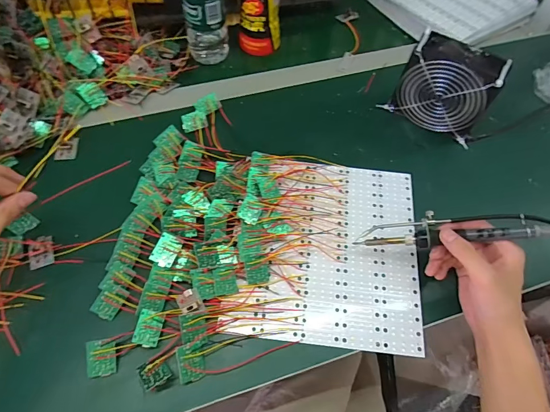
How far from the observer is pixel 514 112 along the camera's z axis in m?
0.583

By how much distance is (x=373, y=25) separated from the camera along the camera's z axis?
74.2 cm

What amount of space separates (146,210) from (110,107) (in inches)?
7.67

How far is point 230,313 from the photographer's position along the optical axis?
41.0 centimetres

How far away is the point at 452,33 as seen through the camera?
0.627 metres

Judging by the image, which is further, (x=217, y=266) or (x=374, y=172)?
(x=374, y=172)

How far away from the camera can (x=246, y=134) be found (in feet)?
1.739

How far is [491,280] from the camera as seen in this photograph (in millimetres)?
365

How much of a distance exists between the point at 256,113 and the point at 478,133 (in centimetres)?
33.4

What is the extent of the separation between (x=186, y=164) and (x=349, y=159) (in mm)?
224

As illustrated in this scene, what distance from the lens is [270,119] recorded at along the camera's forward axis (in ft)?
1.785

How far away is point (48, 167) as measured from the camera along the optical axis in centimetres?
48.5

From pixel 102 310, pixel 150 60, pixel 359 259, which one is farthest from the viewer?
pixel 150 60

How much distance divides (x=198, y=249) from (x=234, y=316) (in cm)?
8.5

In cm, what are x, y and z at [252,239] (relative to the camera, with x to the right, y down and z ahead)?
(-2.7, 4.0, 44.1)

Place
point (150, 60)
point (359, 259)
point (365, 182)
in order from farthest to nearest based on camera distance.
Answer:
point (150, 60), point (365, 182), point (359, 259)

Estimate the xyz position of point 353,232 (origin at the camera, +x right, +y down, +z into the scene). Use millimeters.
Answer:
(101, 34, 467)

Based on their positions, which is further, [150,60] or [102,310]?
[150,60]

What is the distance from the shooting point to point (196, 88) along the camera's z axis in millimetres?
566

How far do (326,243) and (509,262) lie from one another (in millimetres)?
196

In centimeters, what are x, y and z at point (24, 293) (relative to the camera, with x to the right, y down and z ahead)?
(-27.9, 9.7, 40.7)

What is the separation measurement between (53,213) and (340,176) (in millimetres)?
371

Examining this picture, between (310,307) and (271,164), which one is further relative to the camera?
(271,164)
